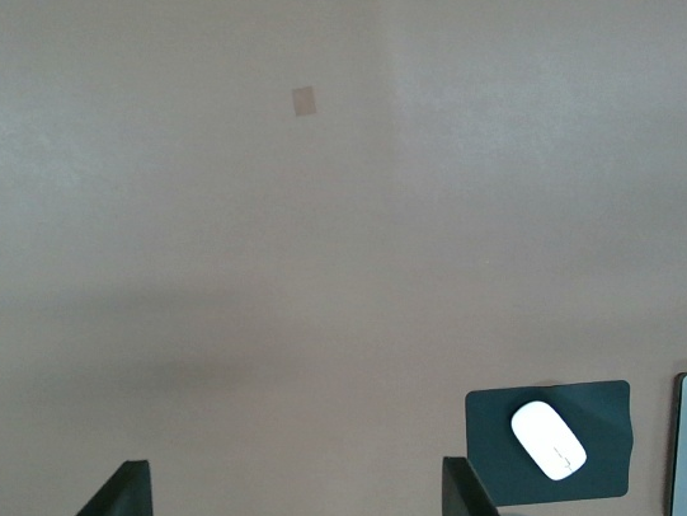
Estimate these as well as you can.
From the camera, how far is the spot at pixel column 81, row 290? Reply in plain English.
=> Looking through the camera, the spot at pixel column 81, row 290 is about 57.1 cm away.
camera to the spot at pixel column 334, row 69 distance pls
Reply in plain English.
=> From the lens, the spot at pixel column 334, row 69 is about 54.7 cm away.
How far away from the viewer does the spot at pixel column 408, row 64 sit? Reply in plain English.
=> Seen from the camera, the spot at pixel column 408, row 64 lies at a depth of 54.9 cm.
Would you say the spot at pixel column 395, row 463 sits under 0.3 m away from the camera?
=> no
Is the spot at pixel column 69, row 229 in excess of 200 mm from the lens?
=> yes
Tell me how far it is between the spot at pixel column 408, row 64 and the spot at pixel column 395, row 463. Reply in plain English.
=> distance from the spot at pixel column 408, row 64 to the spot at pixel column 395, row 463 is roughly 47.4 cm
